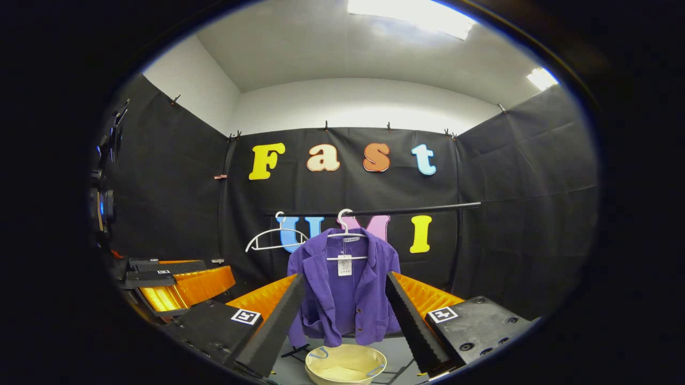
Operator: Tell me the distance from the viewpoint to the black rail near x=418, y=209.
Robot: Approx. 45.5 cm
Operator: Tell me the distance from the viewpoint to the point at x=229, y=219.
Robot: Approx. 104.3 cm
Operator: Tell me the distance from the viewpoint to the purple corduroy jacket near x=345, y=289.
Robot: Approx. 55.3 cm
